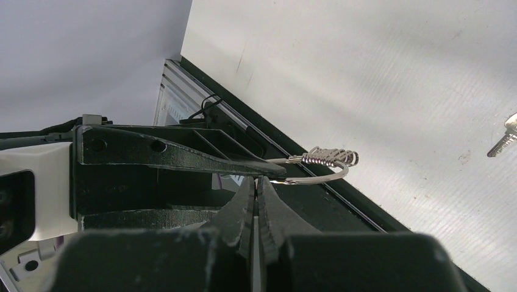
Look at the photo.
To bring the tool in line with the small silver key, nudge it right.
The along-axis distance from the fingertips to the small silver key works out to 9.6 centimeters.
